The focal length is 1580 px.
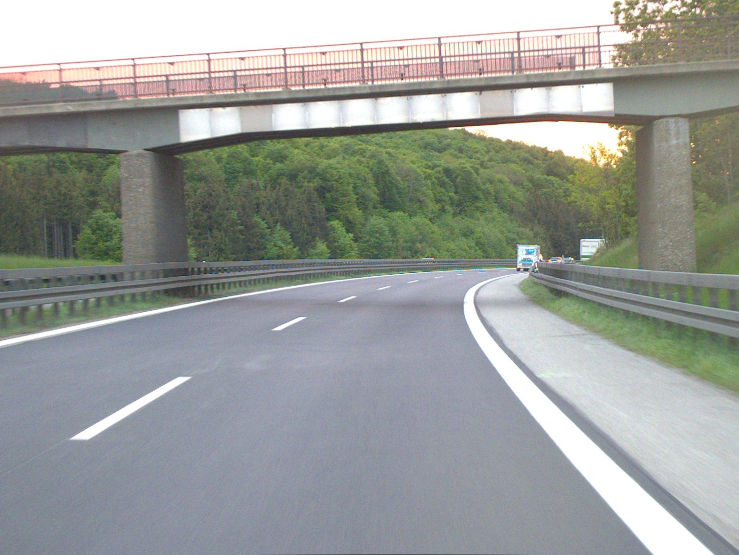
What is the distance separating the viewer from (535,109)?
148 ft

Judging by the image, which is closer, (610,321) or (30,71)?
(610,321)

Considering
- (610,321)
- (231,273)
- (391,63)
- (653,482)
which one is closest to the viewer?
(653,482)

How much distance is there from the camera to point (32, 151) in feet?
170

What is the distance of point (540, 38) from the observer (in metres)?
44.6

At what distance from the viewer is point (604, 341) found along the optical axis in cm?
2704

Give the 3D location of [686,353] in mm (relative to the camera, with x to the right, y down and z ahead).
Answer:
(4385, 1039, 21838)

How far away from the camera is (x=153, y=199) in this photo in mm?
46442

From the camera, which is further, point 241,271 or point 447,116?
point 241,271

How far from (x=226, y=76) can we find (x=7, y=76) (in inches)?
262

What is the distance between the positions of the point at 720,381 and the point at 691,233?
26.3m

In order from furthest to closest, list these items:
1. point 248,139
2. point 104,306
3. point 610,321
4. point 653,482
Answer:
point 248,139 > point 104,306 > point 610,321 > point 653,482

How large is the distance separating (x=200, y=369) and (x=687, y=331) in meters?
8.56

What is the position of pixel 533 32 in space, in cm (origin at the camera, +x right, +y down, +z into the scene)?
(462, -685, 4456)

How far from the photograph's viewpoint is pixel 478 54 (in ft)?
147

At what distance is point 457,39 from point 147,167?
9807mm

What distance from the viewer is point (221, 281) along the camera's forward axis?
168 ft

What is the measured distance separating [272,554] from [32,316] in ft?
84.7

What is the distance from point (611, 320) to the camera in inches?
1232

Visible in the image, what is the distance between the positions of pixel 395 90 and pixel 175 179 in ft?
24.8

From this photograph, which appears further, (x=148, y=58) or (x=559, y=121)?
(x=559, y=121)

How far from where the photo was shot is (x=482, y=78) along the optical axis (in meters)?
44.8

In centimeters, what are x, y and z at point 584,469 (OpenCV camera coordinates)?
(153, 135, 1124)
